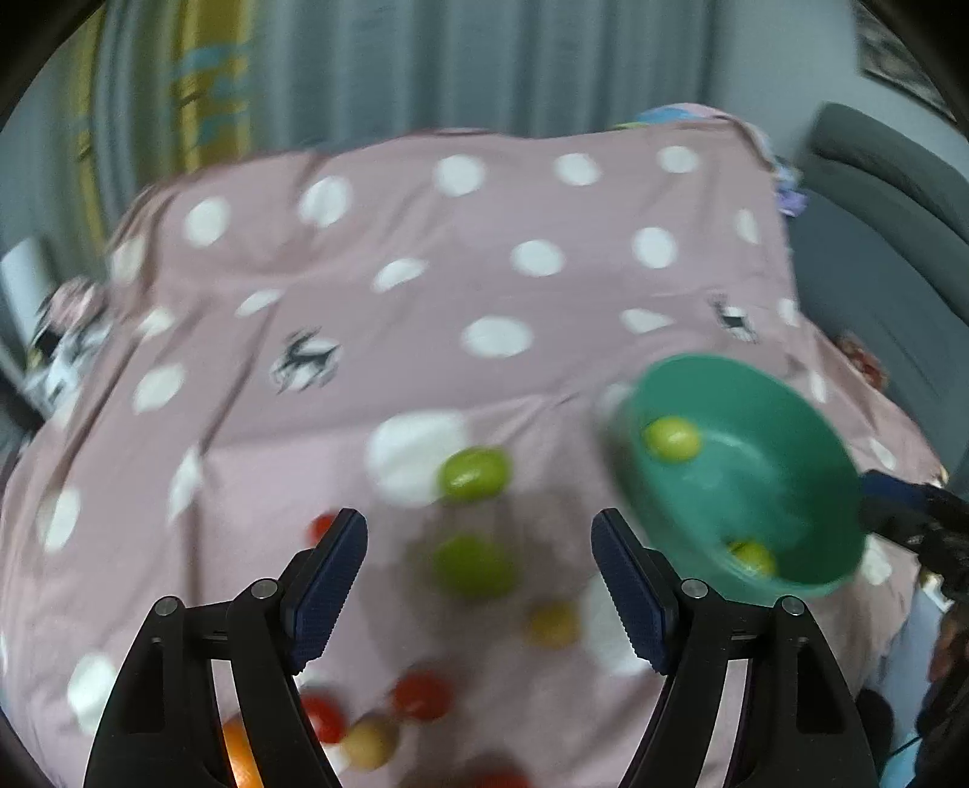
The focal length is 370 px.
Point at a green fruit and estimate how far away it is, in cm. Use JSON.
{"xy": [476, 567], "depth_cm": 18.8}
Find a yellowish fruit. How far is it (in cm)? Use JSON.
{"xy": [553, 625], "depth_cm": 17.5}
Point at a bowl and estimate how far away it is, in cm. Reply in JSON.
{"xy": [788, 425], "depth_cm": 24.5}
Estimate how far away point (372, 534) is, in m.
0.23
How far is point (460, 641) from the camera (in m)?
0.18
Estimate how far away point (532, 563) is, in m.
0.21
